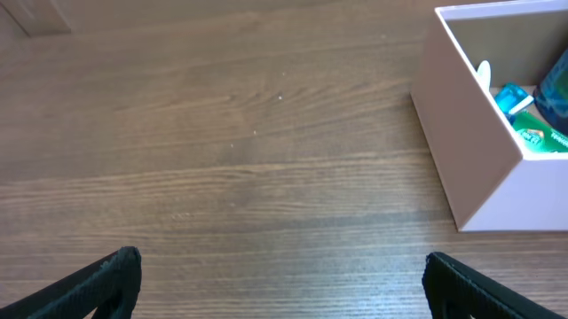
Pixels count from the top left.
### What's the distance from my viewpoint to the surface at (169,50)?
~19.3 inches

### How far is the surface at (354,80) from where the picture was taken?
~15.2 inches

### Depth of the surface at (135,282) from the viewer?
~3.6 inches

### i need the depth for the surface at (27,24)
~22.5 inches

